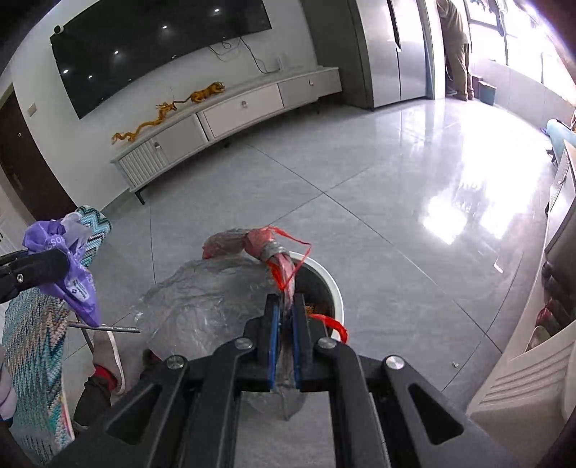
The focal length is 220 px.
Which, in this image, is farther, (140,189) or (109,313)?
(140,189)

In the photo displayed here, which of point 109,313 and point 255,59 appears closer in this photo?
point 109,313

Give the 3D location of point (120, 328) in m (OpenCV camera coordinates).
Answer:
(-0.516, 0.270, 0.509)

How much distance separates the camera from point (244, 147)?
55.16 inches

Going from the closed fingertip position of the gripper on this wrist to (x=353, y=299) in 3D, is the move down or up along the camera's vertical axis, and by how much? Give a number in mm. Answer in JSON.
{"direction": "down", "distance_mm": 120}

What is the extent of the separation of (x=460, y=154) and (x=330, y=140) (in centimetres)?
79.0

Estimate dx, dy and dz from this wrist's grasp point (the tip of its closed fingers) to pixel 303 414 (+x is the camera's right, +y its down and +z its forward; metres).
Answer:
(0.042, 0.369, 0.275)

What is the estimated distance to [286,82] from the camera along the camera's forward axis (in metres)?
1.285

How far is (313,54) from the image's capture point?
4.718ft

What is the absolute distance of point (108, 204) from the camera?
4.476ft

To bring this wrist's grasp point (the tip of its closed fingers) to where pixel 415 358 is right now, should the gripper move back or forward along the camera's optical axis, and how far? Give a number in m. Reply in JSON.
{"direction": "forward", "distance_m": 0.293}

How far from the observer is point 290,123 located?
1.511 metres

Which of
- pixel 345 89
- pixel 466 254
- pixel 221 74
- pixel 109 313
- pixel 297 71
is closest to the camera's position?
pixel 466 254

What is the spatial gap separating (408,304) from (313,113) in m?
1.631

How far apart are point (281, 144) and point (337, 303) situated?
3.957 feet

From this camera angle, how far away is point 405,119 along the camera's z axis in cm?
125.1

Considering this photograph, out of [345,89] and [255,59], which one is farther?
[345,89]

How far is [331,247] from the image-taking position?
0.704 metres

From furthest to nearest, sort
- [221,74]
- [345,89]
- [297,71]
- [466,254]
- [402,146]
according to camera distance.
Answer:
[345,89] → [297,71] → [221,74] → [402,146] → [466,254]

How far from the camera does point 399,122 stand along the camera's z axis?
1.226 m

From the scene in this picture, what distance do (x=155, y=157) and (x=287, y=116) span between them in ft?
3.617

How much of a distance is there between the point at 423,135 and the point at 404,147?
25.8 centimetres

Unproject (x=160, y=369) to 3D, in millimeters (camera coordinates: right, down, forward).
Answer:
(-41, 42, 56)

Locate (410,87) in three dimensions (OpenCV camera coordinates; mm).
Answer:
(1126, -1395, 1385)

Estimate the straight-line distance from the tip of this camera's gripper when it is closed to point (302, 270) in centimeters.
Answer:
25.7

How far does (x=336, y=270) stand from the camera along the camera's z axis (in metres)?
0.644

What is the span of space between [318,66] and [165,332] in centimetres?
203.4
